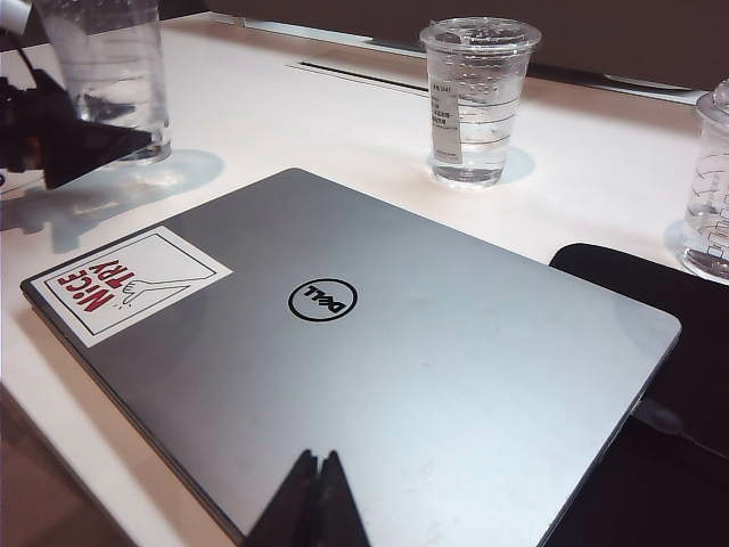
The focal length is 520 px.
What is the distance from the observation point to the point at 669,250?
0.37 m

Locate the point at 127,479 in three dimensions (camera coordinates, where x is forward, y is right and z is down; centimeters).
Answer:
(23.1, -10.8, 9.2)

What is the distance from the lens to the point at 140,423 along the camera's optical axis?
0.762ft

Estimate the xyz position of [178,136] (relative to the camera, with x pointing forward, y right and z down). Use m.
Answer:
(0.569, -0.211, -0.149)

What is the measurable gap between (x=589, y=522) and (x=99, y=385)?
0.24 m

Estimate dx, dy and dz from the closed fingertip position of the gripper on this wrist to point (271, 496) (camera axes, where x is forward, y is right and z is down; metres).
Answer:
(0.104, -0.029, 0.049)

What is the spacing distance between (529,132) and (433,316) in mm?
351

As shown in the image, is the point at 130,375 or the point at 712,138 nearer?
the point at 130,375

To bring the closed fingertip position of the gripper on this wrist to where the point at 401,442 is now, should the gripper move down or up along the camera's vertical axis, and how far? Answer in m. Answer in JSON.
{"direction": "down", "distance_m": 0.034}

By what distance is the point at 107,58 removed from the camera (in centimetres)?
36.7

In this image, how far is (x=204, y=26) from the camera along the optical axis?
3.419ft

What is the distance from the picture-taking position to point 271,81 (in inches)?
28.73

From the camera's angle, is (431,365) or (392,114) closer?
(431,365)

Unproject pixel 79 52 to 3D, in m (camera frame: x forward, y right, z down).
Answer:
(0.361, -0.203, -0.152)

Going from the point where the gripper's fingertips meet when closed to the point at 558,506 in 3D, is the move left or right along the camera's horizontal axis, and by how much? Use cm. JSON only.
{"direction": "right", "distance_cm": 7.9}

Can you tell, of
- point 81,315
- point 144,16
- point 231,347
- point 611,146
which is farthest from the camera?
point 611,146

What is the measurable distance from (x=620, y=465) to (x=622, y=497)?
1.6 cm

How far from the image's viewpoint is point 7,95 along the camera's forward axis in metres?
0.36

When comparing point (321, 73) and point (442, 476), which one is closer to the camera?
point (442, 476)

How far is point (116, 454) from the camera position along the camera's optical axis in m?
0.24

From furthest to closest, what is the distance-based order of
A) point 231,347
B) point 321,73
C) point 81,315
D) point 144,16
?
point 321,73, point 144,16, point 81,315, point 231,347

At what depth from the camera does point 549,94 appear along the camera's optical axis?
2.158ft

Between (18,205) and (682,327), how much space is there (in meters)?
0.51

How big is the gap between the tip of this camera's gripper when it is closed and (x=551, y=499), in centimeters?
13.5

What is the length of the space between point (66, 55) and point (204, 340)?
0.24 meters

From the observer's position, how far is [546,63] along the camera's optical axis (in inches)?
27.27

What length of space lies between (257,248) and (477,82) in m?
0.21
